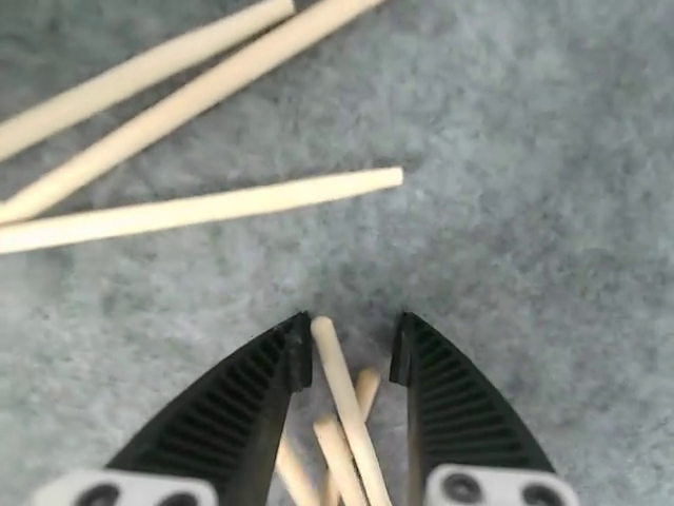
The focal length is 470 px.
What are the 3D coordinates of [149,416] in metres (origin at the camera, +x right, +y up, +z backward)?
(-0.052, -0.043, -0.125)

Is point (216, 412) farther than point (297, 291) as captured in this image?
No

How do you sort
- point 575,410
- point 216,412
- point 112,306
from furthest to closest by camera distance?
point 575,410 → point 112,306 → point 216,412

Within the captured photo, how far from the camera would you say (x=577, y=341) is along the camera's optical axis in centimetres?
13.3

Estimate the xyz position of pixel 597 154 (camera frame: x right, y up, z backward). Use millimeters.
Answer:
(62, 24, -118)

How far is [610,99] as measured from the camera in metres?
0.12

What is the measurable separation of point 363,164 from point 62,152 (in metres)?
0.07

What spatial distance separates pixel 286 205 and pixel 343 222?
15 millimetres

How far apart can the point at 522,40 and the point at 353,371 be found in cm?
9.1

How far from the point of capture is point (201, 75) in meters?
0.10

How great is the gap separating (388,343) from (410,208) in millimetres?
37

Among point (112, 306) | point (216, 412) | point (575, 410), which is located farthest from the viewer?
point (575, 410)

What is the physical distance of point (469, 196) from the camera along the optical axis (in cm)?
11.7

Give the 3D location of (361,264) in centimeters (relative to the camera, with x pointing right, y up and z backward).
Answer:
(0.4, -0.3, -11.9)

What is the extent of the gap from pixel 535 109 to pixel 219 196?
0.08 m

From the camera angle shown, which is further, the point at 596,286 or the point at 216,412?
the point at 596,286

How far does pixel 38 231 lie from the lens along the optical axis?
10.3 cm

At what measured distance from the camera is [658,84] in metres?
0.12

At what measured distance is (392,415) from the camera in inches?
5.22

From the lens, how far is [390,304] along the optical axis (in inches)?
4.84

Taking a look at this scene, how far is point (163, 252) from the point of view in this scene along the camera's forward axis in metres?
0.11

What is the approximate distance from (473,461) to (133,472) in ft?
0.18

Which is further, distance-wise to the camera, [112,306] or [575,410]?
[575,410]
